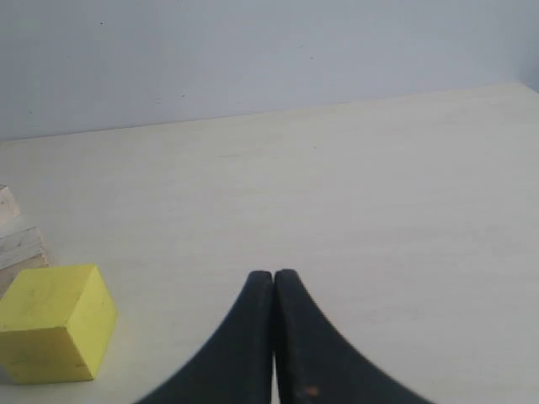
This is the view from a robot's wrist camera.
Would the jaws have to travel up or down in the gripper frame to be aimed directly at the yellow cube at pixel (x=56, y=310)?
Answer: Down.
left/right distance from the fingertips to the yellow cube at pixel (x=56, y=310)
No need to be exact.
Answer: 14 centimeters to the left.
